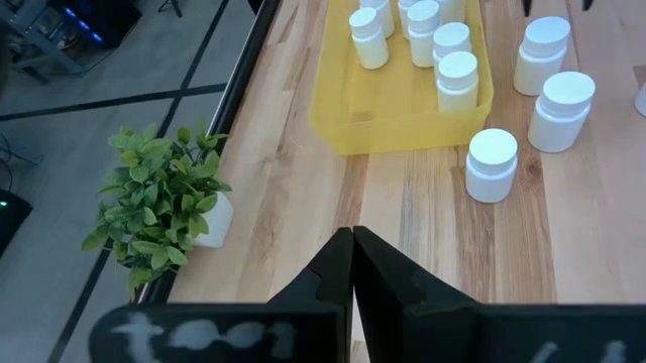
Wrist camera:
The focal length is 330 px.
depth order point 608,275 vs point 41,265 - farther: point 41,265
point 579,218 or point 48,187 in front: point 579,218
point 234,55 → point 579,218 length (metres): 2.2
point 234,55 vs point 64,105 nearer camera: point 234,55
point-to-point distance point 608,275–point 41,265 (metres): 2.4
Euclidean point 64,105–point 48,187 (metres): 0.9
point 25,335 camera distance (metres): 1.6
